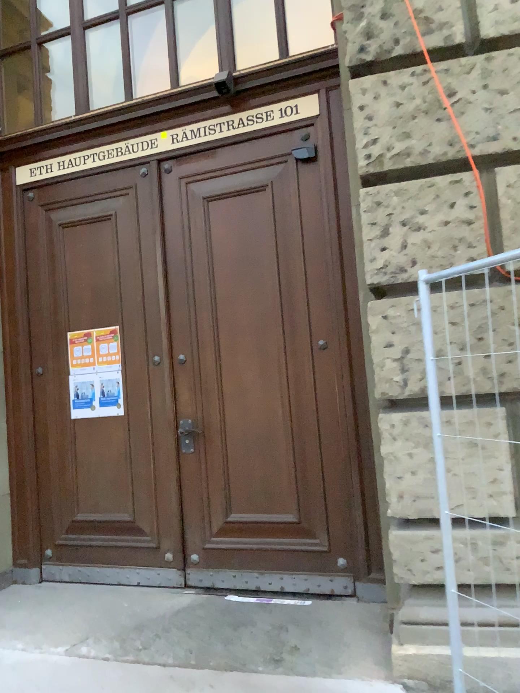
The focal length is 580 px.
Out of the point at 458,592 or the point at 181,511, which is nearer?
the point at 458,592

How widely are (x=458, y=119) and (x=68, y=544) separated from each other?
139 inches

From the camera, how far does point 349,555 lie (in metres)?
3.30

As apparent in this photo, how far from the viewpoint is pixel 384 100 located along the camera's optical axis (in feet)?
8.46

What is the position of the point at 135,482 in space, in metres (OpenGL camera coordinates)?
(-0.82, -0.95, -3.81)

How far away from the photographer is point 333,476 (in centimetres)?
335

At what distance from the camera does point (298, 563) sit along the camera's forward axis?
3.42 metres

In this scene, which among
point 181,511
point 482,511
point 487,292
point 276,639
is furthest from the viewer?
point 181,511

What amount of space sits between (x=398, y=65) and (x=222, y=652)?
2.84m

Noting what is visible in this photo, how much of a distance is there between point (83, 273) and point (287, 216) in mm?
1505

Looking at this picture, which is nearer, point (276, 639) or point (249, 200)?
point (276, 639)

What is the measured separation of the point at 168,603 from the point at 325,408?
4.80 feet

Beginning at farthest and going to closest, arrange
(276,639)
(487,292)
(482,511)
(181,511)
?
(181,511)
(276,639)
(482,511)
(487,292)

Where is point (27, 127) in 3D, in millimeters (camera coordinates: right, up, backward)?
(-1720, 1573, -4273)

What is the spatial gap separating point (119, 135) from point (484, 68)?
241 cm

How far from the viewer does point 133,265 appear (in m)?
3.88

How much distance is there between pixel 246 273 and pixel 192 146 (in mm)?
937

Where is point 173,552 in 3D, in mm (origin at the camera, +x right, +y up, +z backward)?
(-548, -1368, -3691)

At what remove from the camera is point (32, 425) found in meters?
4.09

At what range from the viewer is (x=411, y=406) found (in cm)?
246

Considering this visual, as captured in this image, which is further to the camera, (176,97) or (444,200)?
(176,97)

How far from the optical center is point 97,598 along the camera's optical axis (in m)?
3.54

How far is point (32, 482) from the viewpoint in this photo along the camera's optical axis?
4.07m
